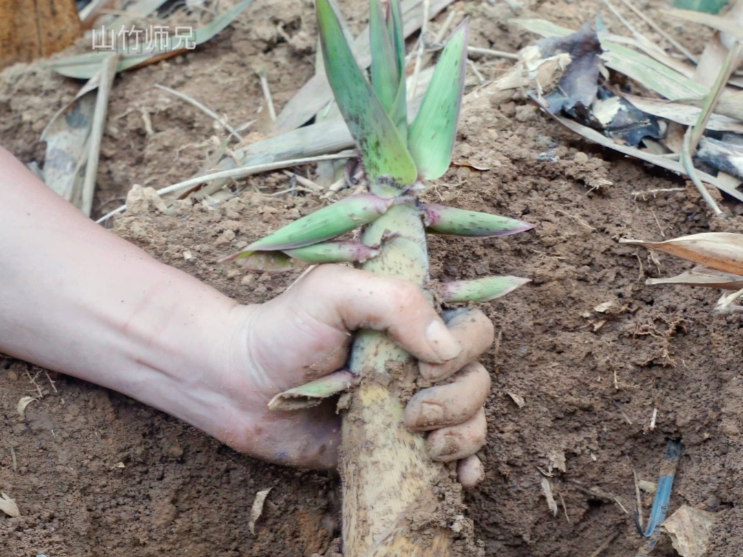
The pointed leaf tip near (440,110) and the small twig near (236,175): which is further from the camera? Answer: The small twig.
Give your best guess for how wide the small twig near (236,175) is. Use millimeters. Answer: 4 millimeters.
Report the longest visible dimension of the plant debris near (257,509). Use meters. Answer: 0.020 meters.
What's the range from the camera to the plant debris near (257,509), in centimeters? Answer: 43.2 centimeters.
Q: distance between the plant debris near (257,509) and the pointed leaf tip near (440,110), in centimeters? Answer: 17.3 centimeters.
